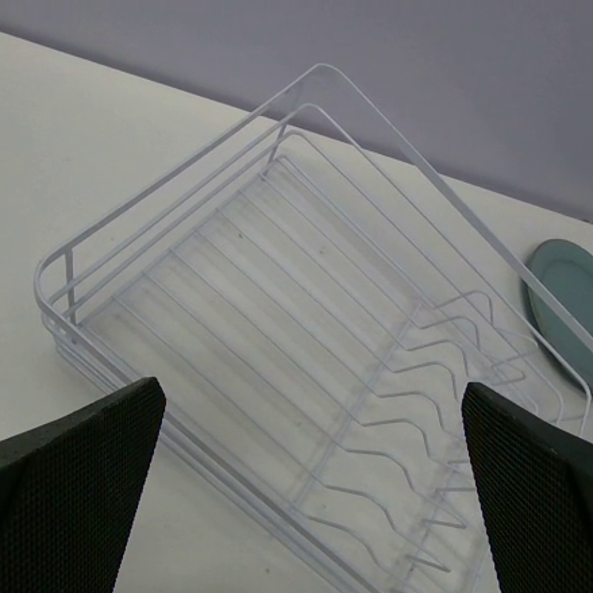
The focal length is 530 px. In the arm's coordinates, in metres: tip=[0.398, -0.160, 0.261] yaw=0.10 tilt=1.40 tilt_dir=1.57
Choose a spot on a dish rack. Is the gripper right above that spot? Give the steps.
Dish rack: at (310, 307)
Going straight down, the gripper lands at: (129, 508)
Offset right in the image ≈ 0.120 m
Offset up in the image ≈ 0.181 m
Image right, in the arm's axes = (cos(yaw), sin(yaw)) = (cos(0.10), sin(0.10)) = (0.995, 0.100)
Image up, in the arm's axes = (-sin(yaw), cos(yaw)) = (-0.100, 0.995)
Move = offset right × image right + offset up × image up = 0.120 × (0.995, 0.100) + 0.181 × (-0.100, 0.995) = (0.101, 0.192) m
Target = tip + move = (0.398, -0.160) + (0.101, 0.192) = (0.499, 0.032) m
Length of the move = √(0.101² + 0.192²) = 0.217 m
Lined up (within 0.02 m)? 0.217 ≥ 0.02, so no
